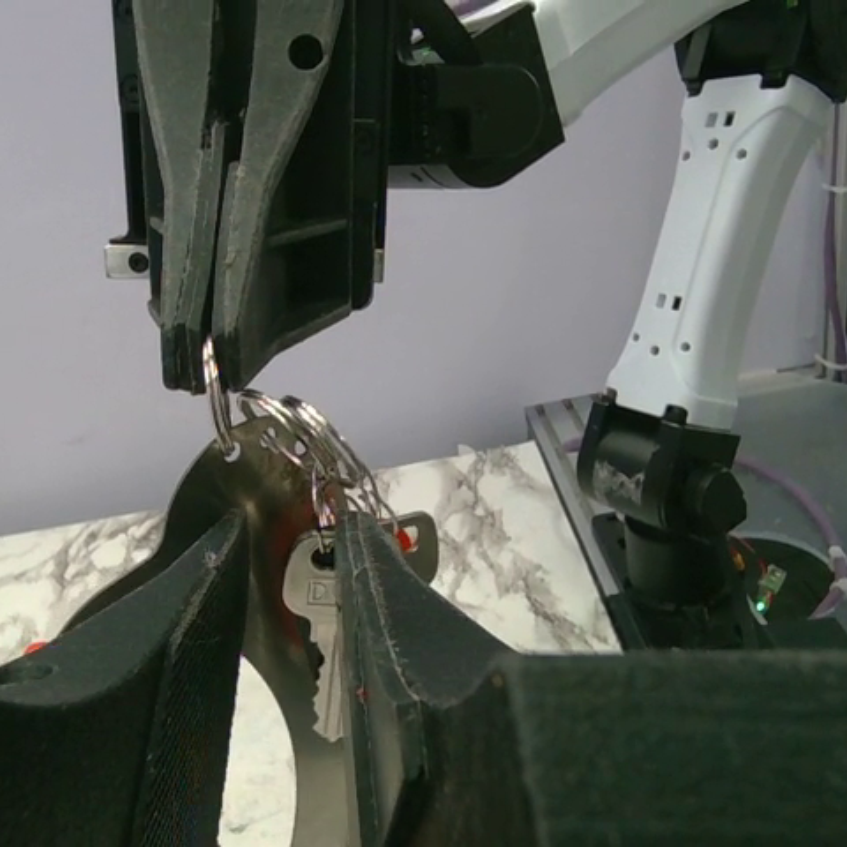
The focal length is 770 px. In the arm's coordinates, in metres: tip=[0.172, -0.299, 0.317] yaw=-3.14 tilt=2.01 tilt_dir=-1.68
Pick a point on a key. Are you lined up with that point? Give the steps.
Key: pixel (307, 577)
Where the gripper would land if lowered straight down: (308, 589)
Gap right in the picture ≈ -0.001 m
Gap up in the picture ≈ 0.003 m
Picture right, in the arm's axes = (cos(yaw), sin(yaw)) = (cos(-3.14), sin(-3.14)) = (-1.000, -0.002)
Picture up, in the arm's axes = (-sin(yaw), cos(yaw)) = (0.002, -1.000)
Move = gap right × picture right + gap up × picture up = -0.001 × (-1.000, -0.002) + 0.003 × (0.002, -1.000) = (0.001, -0.003) m
Target = tip + move = (0.172, -0.299) + (0.001, -0.003) = (0.173, -0.302) m
Distance to move = √(0.001² + (-0.003)²) = 0.003 m
Lined up (within 0.02 m)? 0.003 < 0.02, so yes
